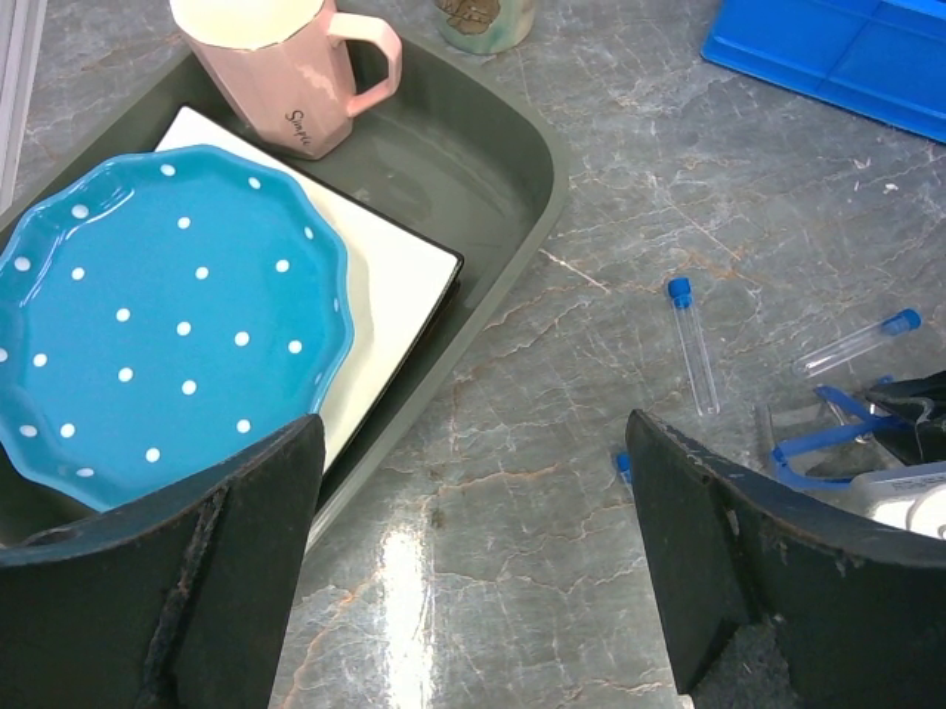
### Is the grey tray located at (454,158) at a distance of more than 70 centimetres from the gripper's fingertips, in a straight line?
nope

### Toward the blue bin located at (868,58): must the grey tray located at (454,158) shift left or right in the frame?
right

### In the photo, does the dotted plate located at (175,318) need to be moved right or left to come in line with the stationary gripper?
right

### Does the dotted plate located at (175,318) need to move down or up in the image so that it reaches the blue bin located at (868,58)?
up

